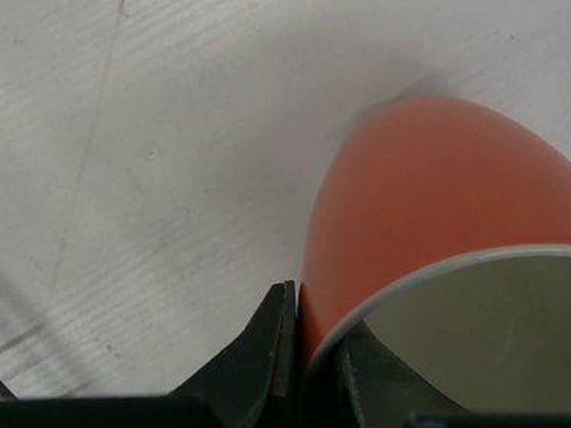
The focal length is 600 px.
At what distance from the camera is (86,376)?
23.6cm

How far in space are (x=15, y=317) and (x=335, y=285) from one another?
16.1 cm

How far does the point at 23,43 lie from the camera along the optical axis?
0.194 metres

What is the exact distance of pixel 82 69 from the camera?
197 mm

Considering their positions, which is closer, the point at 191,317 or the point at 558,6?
the point at 558,6

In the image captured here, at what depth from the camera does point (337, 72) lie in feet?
0.650

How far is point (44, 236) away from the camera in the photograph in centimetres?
21.7

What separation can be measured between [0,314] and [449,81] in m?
0.183

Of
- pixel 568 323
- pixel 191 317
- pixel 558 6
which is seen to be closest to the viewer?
pixel 568 323

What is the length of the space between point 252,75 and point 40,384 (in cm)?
14.5

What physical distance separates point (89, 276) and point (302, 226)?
0.080 metres

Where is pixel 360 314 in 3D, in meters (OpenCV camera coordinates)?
(0.013, 0.017, 0.101)

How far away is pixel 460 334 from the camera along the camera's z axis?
0.531 ft

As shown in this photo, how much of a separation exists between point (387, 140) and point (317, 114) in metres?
0.057

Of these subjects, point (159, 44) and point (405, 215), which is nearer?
point (405, 215)

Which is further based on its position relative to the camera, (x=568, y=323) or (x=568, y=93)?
(x=568, y=93)

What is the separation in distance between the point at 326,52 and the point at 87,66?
0.078 metres

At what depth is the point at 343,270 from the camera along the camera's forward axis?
0.371ft

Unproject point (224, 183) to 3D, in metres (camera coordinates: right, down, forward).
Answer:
(-0.021, -0.011, 0.211)

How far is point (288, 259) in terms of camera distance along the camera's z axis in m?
0.222

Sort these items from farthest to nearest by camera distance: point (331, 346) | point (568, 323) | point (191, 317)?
1. point (191, 317)
2. point (568, 323)
3. point (331, 346)

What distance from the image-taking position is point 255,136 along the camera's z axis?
0.206 meters

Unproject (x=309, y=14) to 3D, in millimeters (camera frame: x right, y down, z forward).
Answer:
(8, -64, 192)
